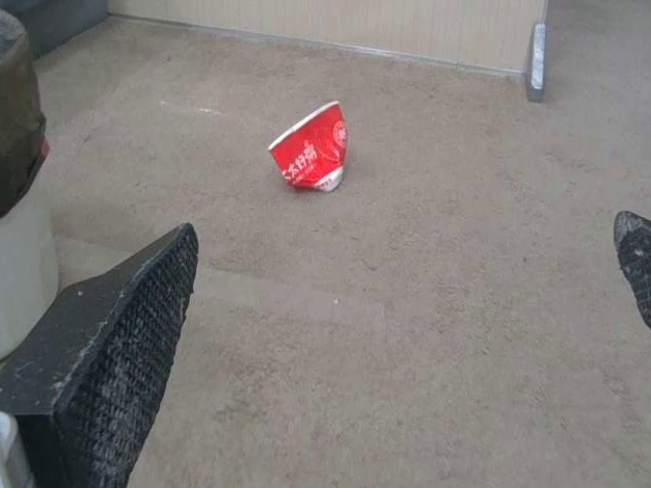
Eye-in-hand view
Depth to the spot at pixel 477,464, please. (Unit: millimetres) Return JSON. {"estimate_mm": 482}
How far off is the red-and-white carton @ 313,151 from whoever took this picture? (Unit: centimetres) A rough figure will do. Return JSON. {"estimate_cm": 89}
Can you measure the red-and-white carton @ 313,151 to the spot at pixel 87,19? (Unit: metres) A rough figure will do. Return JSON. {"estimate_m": 0.94}
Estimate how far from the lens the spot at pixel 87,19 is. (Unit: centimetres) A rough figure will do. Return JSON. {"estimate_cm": 148}
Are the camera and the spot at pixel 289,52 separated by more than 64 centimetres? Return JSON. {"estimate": true}
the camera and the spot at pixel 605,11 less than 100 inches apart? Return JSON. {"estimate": true}
